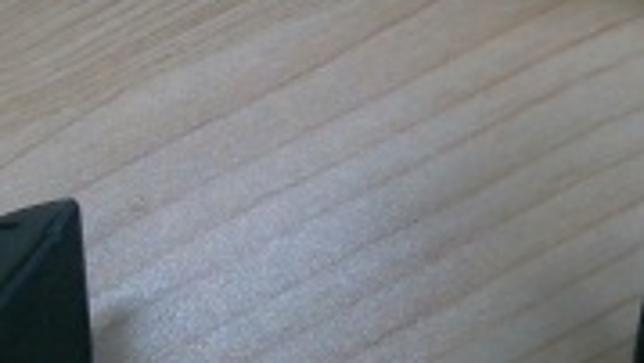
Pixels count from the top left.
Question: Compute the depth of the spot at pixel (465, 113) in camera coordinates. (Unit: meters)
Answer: 0.127 meters

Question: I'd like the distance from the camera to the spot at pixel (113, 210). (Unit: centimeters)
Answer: 11.6 centimeters

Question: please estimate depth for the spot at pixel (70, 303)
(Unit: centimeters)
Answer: 8.6 centimeters

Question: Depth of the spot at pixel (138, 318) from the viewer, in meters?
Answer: 0.108 meters

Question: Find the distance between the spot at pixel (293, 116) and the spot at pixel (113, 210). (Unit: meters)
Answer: 0.032 meters

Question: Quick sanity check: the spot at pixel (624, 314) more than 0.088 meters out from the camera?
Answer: yes

